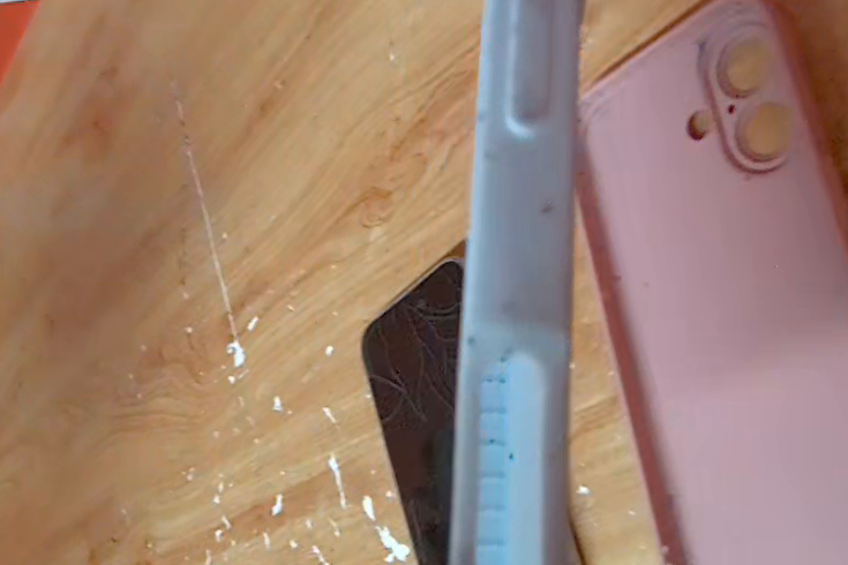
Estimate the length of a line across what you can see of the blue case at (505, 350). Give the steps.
Actual span ≈ 1.0 cm
Opposite edges: (458, 350), (570, 352)
Span in the image = √((570 - 458)² + (352 - 350)²) = 112 px
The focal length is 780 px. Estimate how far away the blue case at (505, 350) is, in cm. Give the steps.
Depth = focal length × actual span / span in the image = 780 × 1.0 / 112 = 7.0 cm
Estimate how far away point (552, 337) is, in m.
0.070
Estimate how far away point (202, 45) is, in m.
0.432
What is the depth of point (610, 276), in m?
0.234
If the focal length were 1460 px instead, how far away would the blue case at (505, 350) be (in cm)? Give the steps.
Depth = focal length × actual span / span in the image = 1460 × 1.0 / 112 = 13.0 cm
